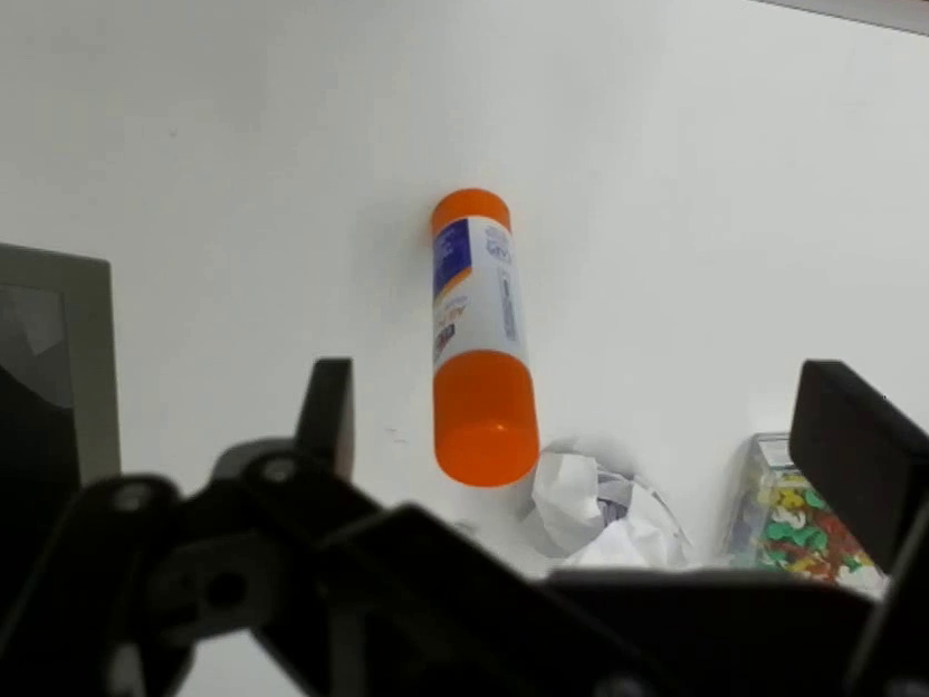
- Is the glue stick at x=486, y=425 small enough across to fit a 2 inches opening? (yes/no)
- yes
